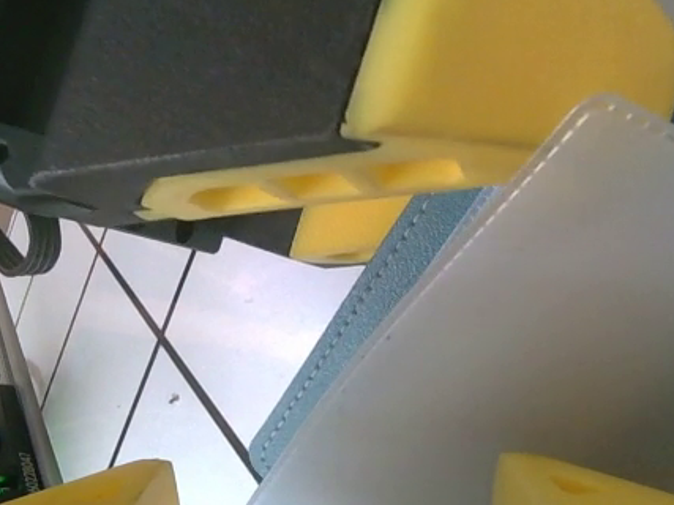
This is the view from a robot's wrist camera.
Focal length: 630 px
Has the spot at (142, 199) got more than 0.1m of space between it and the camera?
Nope.

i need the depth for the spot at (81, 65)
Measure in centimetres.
Around 6.4cm.

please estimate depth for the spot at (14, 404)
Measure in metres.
Around 0.363m.

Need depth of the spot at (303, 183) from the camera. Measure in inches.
Around 2.9in.

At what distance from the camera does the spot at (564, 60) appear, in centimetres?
Around 6.3cm.

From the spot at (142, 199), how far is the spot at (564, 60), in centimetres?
Around 4.8cm.

